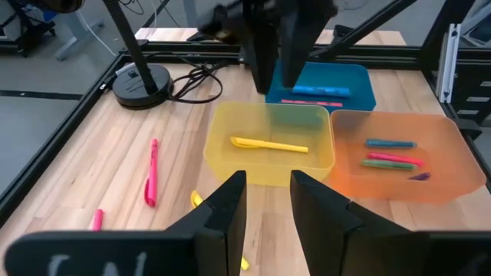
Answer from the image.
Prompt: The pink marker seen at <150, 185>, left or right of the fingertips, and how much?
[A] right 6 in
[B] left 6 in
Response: [B] left 6 in

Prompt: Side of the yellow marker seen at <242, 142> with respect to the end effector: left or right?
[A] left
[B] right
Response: [A] left

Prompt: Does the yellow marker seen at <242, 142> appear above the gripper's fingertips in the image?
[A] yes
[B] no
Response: [A] yes

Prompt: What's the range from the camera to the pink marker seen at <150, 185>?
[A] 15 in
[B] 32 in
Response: [A] 15 in

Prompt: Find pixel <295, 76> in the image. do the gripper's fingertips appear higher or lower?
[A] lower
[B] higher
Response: [A] lower

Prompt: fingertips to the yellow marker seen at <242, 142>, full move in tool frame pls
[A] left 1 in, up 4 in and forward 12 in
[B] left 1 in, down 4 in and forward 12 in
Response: [B] left 1 in, down 4 in and forward 12 in

